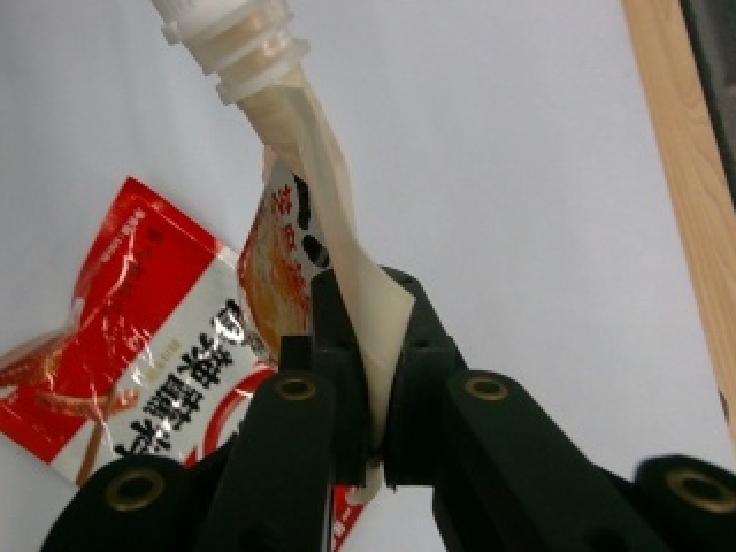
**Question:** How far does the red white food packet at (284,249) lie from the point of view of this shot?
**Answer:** 140 millimetres

